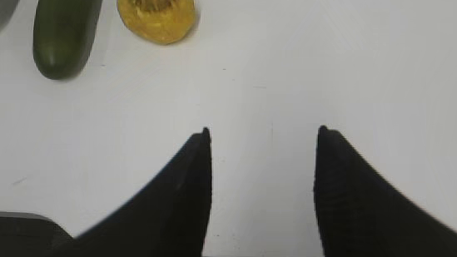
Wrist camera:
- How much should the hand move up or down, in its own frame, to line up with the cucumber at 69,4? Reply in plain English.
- The gripper's vertical error to the cucumber at 69,4, expressed in its own frame, is 29 millimetres down.
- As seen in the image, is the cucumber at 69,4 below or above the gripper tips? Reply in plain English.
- The cucumber at 69,4 appears above the gripper tips in the image.
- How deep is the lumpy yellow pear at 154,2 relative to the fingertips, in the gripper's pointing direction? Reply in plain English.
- Around 263 millimetres forward.
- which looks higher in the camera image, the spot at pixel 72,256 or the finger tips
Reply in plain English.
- In the camera image, the finger tips appear higher than the spot at pixel 72,256.
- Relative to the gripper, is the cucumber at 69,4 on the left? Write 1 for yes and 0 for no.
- 1
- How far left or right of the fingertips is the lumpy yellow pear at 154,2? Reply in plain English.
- For the lumpy yellow pear at 154,2: 94 millimetres to the left.
